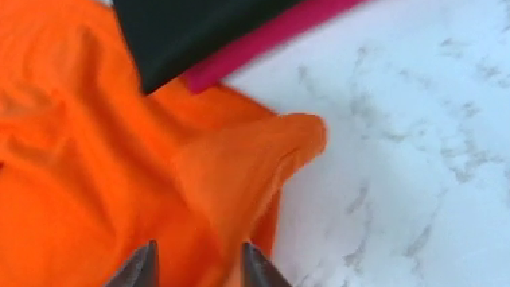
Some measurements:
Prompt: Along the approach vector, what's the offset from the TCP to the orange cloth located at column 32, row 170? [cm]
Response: Approx. 13.6 centimeters

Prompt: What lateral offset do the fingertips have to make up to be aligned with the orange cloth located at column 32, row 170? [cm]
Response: Left 10.2 centimeters

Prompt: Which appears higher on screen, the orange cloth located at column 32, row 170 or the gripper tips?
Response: The orange cloth located at column 32, row 170

